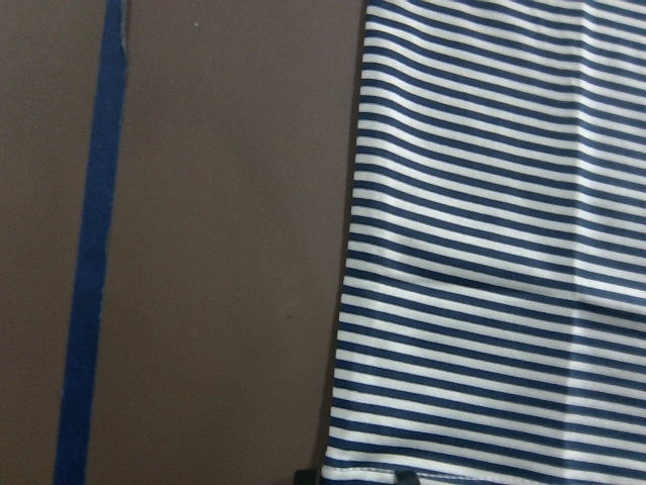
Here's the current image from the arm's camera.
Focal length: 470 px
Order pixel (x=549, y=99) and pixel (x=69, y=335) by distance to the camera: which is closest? Pixel (x=69, y=335).
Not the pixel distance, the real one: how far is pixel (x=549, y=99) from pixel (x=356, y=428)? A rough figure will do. Around 148 mm.
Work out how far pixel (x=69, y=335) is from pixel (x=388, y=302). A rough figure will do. Around 111 mm.
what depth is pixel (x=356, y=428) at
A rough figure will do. Around 165 mm.
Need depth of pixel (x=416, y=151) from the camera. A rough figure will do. Around 179 mm.
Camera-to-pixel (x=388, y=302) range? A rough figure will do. Around 171 mm.
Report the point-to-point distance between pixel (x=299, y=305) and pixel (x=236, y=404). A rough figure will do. Around 40 mm.
